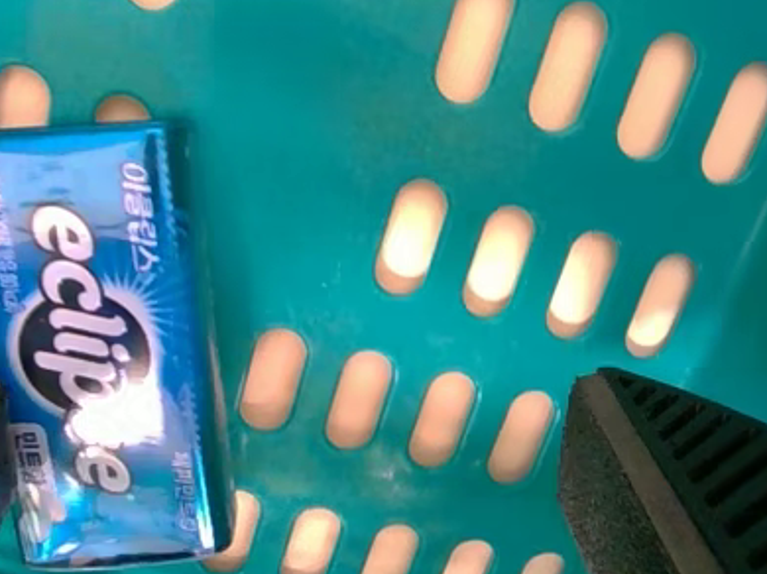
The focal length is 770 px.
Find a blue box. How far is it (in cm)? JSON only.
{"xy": [75, 238], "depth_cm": 11.5}
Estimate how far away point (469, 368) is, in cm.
15.7
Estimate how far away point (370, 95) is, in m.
0.138
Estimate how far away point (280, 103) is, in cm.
13.8
